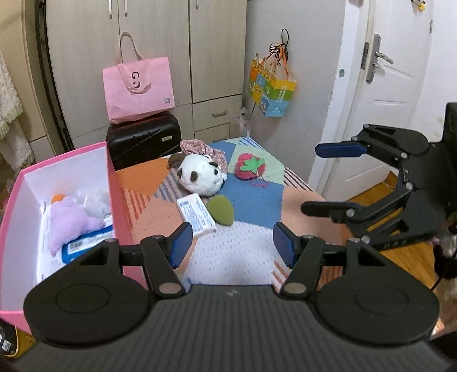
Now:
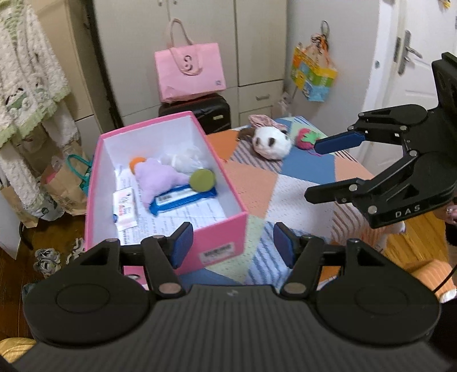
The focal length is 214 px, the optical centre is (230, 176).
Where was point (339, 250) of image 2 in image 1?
on the gripper
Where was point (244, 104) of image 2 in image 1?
[199, 122]
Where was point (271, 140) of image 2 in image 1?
[194, 174]
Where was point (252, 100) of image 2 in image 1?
[208, 117]
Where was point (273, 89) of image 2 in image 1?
[230, 105]
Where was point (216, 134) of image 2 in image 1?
[145, 163]
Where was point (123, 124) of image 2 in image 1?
[74, 146]
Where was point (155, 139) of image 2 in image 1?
[73, 174]
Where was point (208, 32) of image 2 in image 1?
[159, 45]
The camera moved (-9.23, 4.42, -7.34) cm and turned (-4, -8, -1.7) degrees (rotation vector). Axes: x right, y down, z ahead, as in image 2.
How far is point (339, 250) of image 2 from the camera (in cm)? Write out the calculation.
Same point in image 1: it moves with the camera, so can't triangulate
Depth ≈ 9.2 cm
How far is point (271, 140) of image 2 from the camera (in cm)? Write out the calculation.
Same point in image 1: (194, 174)
Lens distortion: small
With the camera's turn undone = (194, 174) rotated by (4, 8, 1.7) degrees = (224, 159)
Parallax in x = 224 − 271 = -47 px
Pixels from centre = 224 − 230 = -6 px
Depth = (focal length × move right − pixels from centre × move ahead) ÷ parallax = (214 × (-9.23) − (-6) × (-7.34)) ÷ (-47) = (-1975.22 − 44.04) ÷ (-47) = -2019.26 ÷ (-47) = 43.0 cm
